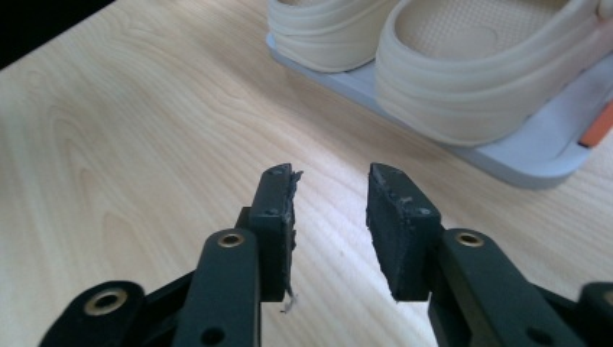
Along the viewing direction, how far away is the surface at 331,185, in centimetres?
19.3 cm
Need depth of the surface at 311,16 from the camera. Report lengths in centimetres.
19.3 cm
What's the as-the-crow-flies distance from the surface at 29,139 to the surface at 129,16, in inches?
7.5 in
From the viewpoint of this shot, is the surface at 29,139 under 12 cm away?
no
